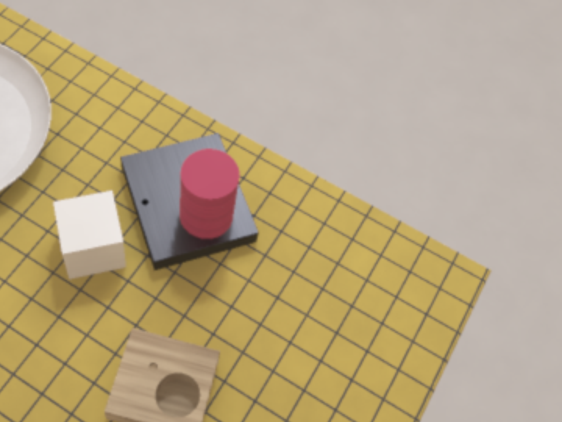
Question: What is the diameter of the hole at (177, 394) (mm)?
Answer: 33

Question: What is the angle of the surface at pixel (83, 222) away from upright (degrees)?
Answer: 90

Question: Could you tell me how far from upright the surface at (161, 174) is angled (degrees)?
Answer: 90

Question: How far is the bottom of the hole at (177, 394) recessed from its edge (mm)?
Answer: 18

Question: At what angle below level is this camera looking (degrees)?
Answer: 60

